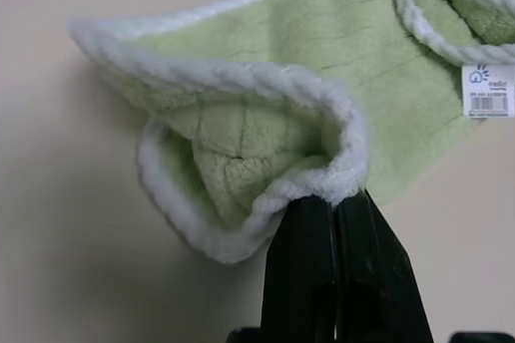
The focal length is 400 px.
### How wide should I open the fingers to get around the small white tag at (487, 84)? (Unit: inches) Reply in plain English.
The estimated width of the small white tag at (487, 84) is 0.8 in.

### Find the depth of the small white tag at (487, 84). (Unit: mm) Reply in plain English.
Along the camera's viewing axis, the small white tag at (487, 84) is 160 mm out.

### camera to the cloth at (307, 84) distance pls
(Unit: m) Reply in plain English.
Measured from the camera, the cloth at (307, 84) is 0.103 m away.

